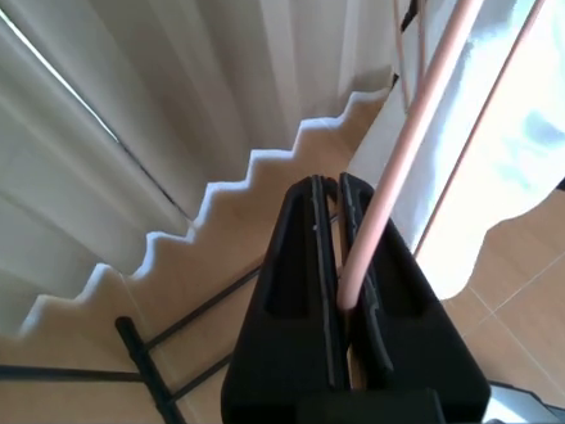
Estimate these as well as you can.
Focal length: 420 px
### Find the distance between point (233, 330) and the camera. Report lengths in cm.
120.2 cm

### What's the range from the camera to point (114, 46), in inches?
28.8 in

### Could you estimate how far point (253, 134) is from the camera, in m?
1.207 m

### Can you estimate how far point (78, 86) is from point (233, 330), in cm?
75.9 cm

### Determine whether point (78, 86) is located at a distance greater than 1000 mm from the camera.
no

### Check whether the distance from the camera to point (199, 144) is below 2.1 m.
yes

